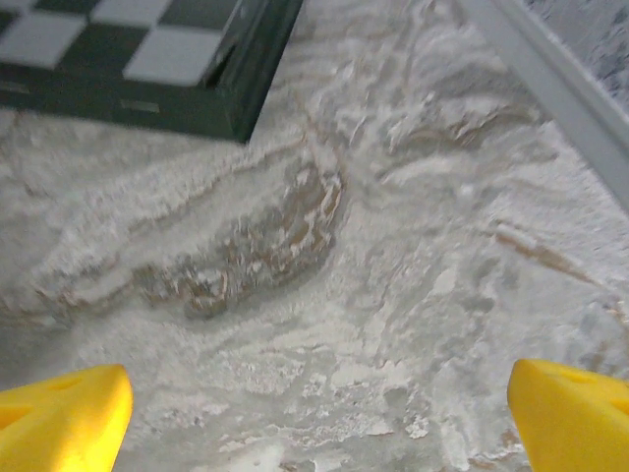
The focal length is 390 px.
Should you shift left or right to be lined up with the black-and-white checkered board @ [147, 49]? Left for the black-and-white checkered board @ [147, 49].
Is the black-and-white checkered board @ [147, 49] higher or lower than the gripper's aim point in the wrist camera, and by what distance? Estimate: 0.08 m up.
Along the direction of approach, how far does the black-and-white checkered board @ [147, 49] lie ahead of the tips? Approximately 0.15 m.
